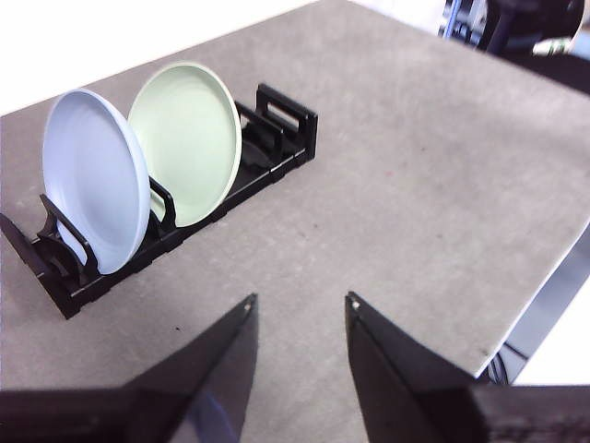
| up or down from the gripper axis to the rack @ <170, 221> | Down |
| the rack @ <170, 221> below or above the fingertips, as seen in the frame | Above |
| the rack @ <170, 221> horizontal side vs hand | Left |
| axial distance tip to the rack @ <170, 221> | 36 cm |
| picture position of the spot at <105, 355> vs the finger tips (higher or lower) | Lower |
